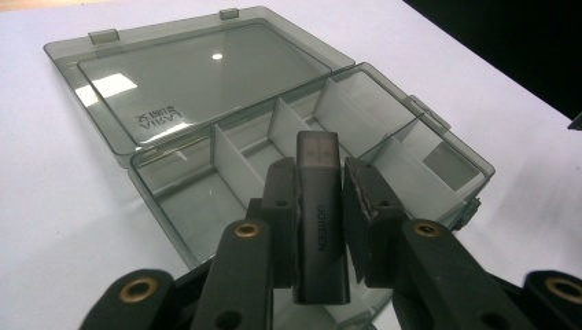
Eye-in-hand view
If you measured from the camera, would point (x=335, y=106) or point (x=316, y=149) be closer? Format: JSON
Answer:
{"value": "point (x=316, y=149)"}
Which is closer to the camera if you compare point (x=170, y=256) and the small dark adapter at (x=319, y=227)? Format: JSON
Answer:
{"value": "small dark adapter at (x=319, y=227)"}
Is the distance from the camera to point (x=33, y=290) smaller than the distance from the camera to point (x=420, y=112)? Format: JSON
Answer:
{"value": true}
Does point (x=283, y=182) appear deeper in the image than point (x=471, y=88)? Format: JSON
Answer:
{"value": false}
Report the point-to-point distance between the small dark adapter at (x=319, y=227) and point (x=33, y=290). Use cm. Format: JSON
Answer:
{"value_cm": 14.6}
